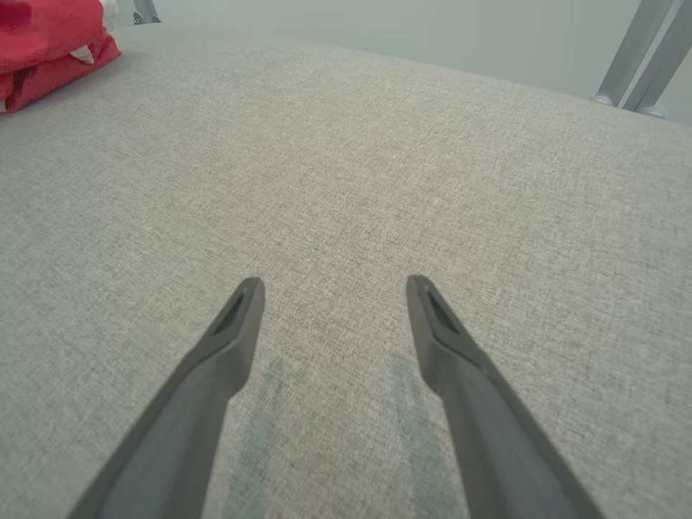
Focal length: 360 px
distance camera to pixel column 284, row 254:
17.2 centimeters
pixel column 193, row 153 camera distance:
22.5 centimeters
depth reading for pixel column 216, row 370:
7.5 centimeters
